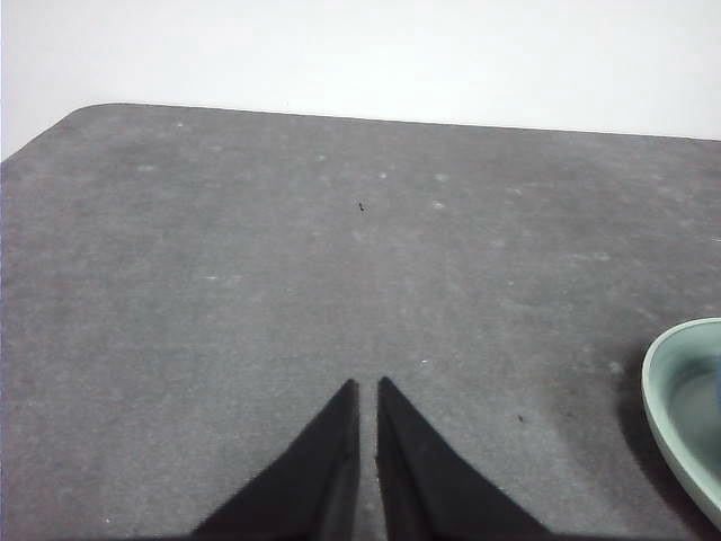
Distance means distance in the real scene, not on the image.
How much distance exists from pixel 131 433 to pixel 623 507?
23.5 centimetres

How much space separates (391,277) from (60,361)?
21.6 centimetres

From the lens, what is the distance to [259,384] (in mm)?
282

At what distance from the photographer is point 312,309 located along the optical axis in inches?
13.48

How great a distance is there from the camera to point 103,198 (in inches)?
17.64

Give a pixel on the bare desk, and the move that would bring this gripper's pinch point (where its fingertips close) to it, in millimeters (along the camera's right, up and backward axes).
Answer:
[282, 259], offset (-67, 38, -268)

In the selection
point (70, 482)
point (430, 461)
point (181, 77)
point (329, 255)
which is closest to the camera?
point (430, 461)

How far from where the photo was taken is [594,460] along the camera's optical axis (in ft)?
0.848

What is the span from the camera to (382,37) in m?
0.657

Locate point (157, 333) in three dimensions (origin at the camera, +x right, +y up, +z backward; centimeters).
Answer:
(-12.8, -3.7, -31.0)

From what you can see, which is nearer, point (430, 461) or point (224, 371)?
point (430, 461)

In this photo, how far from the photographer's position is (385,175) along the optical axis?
1.808ft

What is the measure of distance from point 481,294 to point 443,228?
4.01 inches

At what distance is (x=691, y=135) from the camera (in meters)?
0.770

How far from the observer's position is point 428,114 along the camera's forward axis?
717 mm

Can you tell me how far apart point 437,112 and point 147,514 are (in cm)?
62.6

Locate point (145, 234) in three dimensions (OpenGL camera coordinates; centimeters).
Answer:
(-17.6, 2.8, -40.4)

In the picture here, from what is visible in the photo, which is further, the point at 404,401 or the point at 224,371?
the point at 224,371
